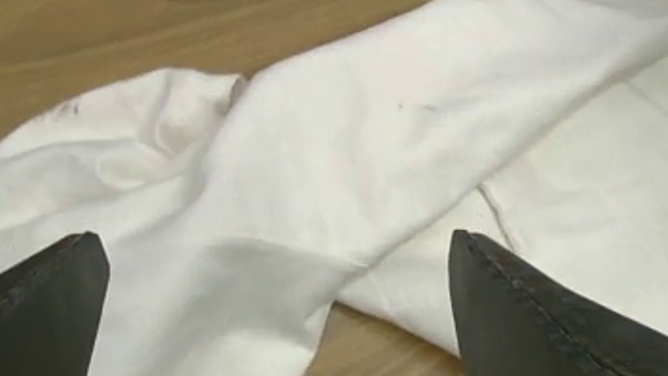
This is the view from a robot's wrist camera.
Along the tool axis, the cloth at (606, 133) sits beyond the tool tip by 166 mm.
